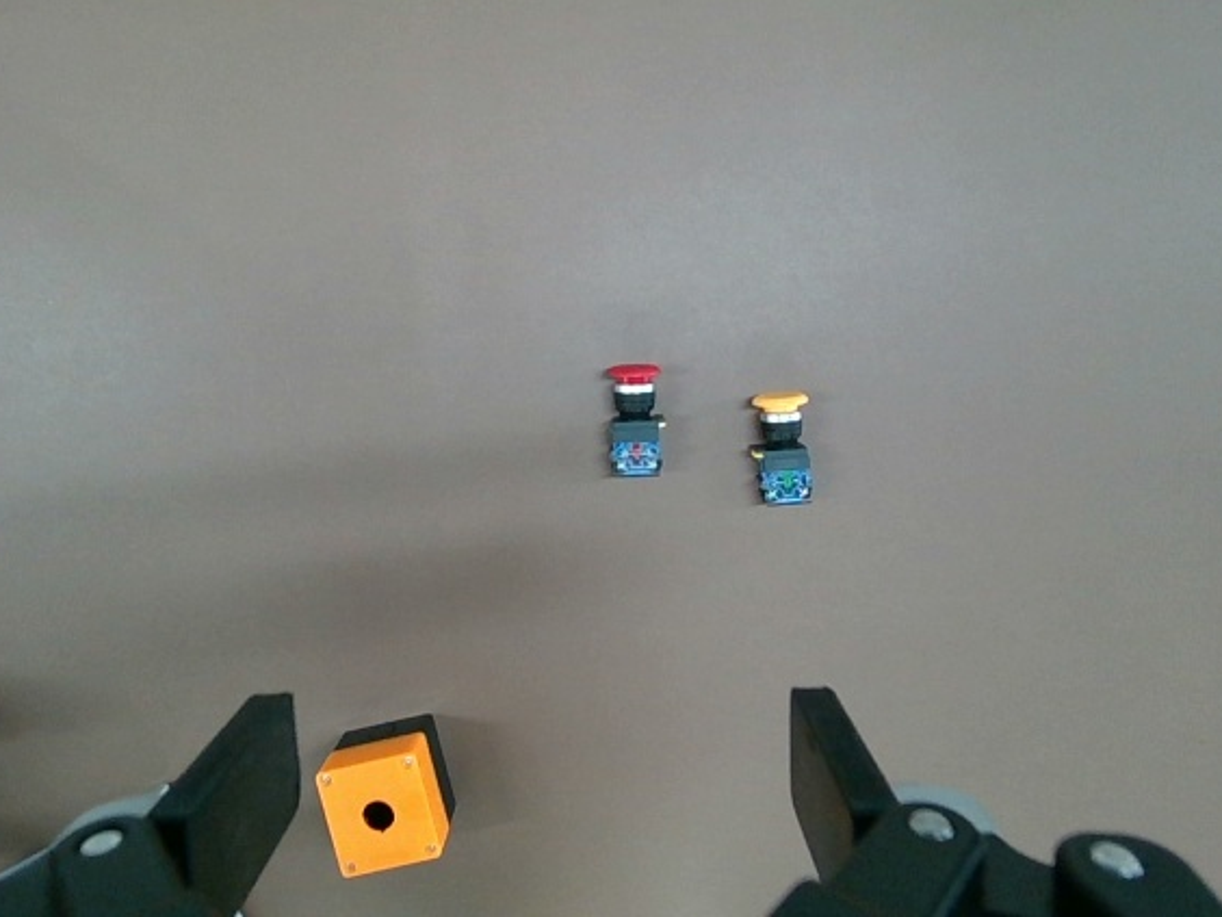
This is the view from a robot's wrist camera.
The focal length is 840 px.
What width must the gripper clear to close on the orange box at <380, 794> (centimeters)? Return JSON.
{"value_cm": 8.4}
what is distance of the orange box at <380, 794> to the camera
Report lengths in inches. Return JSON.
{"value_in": 22.6}
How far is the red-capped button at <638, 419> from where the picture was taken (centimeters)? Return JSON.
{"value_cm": 59.6}
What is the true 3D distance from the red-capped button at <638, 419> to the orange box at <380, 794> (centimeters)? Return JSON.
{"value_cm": 31.4}
